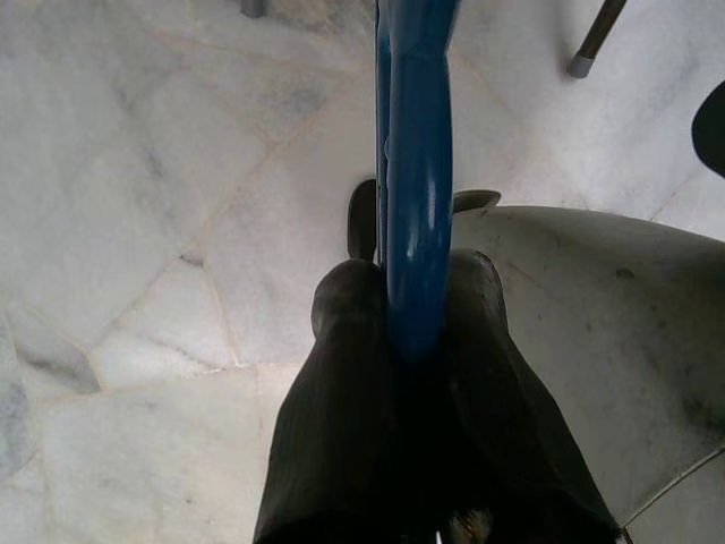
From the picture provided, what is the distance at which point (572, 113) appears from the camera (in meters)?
0.564

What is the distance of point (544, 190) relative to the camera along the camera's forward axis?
579 millimetres

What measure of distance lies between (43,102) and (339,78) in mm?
357

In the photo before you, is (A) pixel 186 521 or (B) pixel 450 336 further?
(A) pixel 186 521

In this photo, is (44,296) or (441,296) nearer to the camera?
(441,296)

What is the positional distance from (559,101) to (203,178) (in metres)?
0.448

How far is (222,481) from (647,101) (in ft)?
2.495

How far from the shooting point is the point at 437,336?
0.221 feet

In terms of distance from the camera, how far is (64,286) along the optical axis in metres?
0.587

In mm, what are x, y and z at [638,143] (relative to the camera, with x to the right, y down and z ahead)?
(343, -165, 574)

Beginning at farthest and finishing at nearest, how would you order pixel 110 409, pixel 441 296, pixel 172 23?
pixel 110 409, pixel 172 23, pixel 441 296

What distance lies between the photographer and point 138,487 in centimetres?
65.6

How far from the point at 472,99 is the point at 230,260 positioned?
0.360m

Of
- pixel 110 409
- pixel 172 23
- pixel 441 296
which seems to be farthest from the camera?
pixel 110 409

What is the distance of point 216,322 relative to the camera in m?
0.594

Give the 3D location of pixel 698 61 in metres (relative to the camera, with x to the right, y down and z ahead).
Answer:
(0.407, -0.261, 0.561)

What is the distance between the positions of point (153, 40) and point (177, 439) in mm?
520

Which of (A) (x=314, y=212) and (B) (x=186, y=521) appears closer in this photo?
(A) (x=314, y=212)

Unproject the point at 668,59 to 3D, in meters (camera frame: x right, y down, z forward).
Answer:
(0.371, -0.263, 0.558)

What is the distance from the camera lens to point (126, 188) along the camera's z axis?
565 mm

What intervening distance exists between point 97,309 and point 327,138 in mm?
371

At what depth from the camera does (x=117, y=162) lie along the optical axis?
55.9 centimetres

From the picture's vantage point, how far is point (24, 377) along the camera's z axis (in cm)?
62.2
